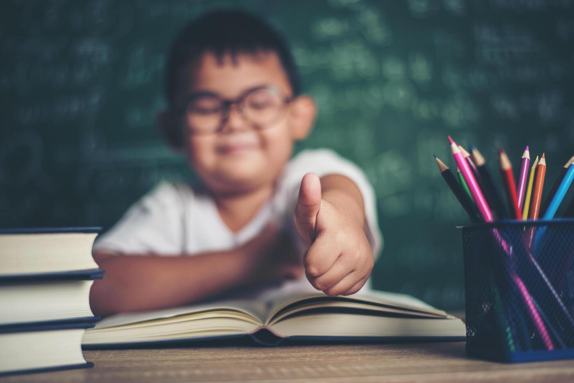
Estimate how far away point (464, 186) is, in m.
0.455
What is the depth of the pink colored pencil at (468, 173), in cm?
43.7
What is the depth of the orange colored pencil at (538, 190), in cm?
44.5
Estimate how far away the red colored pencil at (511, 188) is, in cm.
40.0
